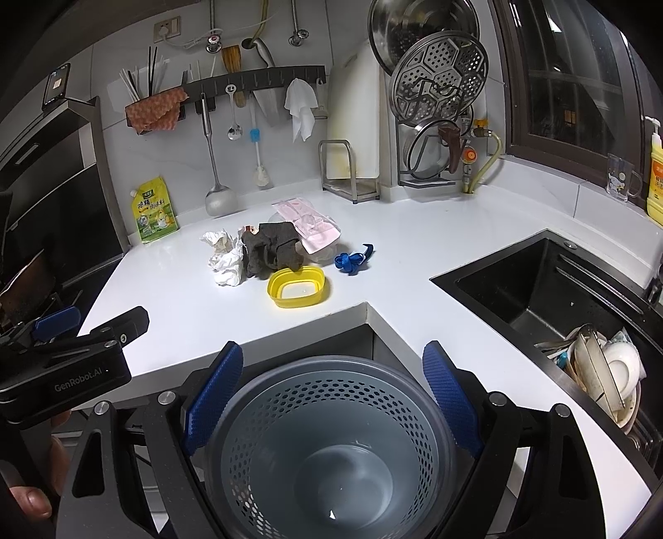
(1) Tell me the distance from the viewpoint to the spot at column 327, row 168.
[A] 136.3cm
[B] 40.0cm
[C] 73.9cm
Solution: [C] 73.9cm
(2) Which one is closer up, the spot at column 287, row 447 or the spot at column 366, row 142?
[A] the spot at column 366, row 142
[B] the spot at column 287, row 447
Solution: [B] the spot at column 287, row 447
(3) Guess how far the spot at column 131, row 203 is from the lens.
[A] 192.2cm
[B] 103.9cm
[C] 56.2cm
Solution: [C] 56.2cm
